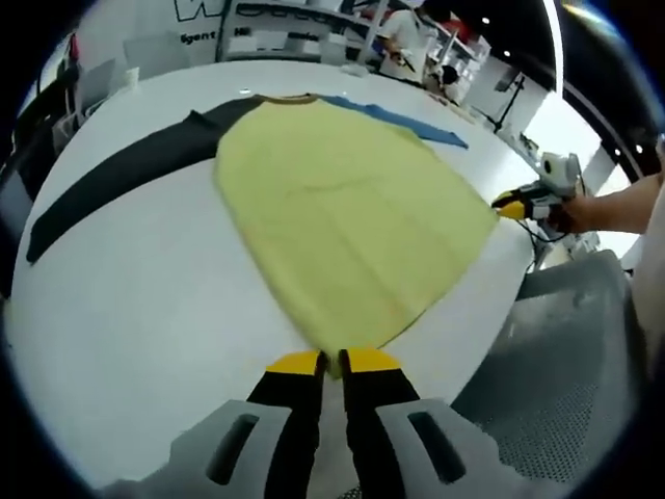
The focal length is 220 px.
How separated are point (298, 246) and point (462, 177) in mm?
345

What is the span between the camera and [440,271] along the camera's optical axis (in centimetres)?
18.9

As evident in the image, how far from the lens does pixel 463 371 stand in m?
0.138

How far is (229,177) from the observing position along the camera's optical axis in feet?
0.607

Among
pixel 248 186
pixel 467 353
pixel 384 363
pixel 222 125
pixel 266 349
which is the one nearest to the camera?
pixel 384 363

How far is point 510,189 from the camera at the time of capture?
1.462 feet

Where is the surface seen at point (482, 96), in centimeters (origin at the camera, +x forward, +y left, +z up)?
(311.0, -315.6, 331.7)

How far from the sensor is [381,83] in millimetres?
814

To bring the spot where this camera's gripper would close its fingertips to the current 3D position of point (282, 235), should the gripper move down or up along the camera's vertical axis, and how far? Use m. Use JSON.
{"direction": "up", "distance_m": 0.061}

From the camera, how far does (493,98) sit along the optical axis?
9.661 ft

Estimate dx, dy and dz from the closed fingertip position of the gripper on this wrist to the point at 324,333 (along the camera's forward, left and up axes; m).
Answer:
(0.007, 0.005, -0.002)

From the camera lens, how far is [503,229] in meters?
0.290

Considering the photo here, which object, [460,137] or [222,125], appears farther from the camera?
[460,137]

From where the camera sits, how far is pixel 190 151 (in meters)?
0.189

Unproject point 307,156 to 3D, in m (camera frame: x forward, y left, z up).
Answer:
(0.236, 0.034, 0.106)

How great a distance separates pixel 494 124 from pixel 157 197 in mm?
2398

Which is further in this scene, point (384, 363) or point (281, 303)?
point (281, 303)

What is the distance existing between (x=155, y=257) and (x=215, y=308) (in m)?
0.066

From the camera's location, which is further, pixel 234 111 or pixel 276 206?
pixel 234 111

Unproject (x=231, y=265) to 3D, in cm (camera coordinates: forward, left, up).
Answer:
(14.0, 7.3, -1.1)

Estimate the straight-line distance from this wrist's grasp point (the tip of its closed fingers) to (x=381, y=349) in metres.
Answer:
0.039

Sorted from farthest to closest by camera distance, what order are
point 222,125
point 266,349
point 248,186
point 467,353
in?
point 222,125, point 248,186, point 467,353, point 266,349

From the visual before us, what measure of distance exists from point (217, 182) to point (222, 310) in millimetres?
124

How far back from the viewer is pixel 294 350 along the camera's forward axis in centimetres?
12.0

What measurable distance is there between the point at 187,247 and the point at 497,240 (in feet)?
1.199

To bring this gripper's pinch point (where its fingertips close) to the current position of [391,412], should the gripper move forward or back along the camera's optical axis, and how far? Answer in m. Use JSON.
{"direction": "back", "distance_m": 0.068}

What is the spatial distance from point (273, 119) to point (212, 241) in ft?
0.749
